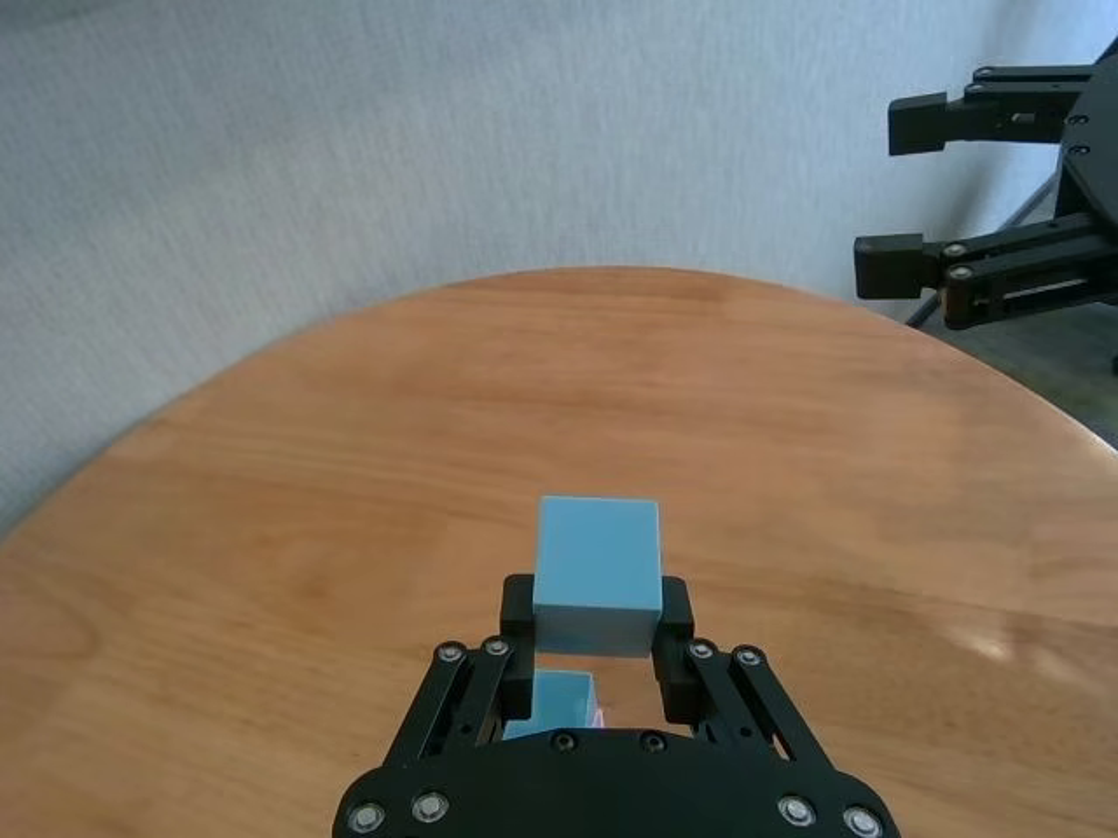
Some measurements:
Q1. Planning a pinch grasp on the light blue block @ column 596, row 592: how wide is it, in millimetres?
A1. 28

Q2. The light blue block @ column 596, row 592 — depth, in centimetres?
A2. 15.7

